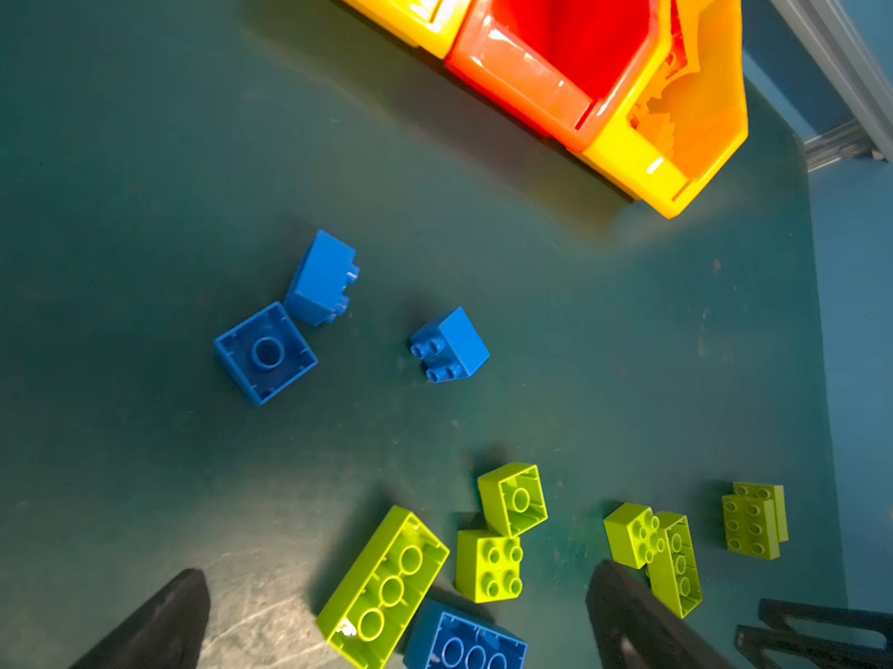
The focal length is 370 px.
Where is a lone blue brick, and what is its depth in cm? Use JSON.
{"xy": [450, 344], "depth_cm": 19.7}
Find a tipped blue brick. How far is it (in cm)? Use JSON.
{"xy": [323, 277], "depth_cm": 16.9}
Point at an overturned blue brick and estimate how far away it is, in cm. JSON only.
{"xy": [264, 353], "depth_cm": 16.8}
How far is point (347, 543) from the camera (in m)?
0.194
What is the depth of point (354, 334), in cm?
20.7
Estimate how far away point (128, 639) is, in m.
0.070
